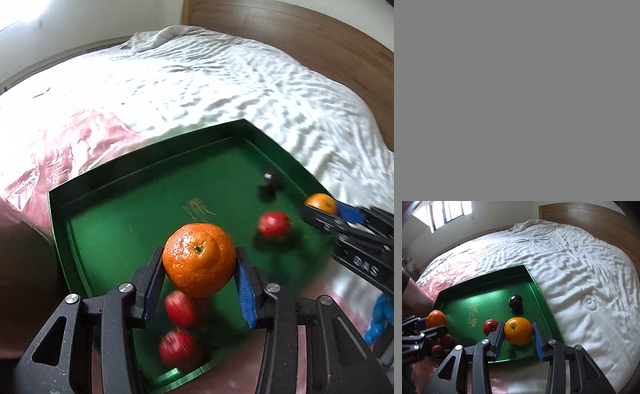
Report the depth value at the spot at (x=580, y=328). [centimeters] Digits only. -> 13.4
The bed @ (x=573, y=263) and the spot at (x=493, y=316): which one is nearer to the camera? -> spot at (x=493, y=316)
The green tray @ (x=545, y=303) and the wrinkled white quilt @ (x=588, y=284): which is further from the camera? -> wrinkled white quilt
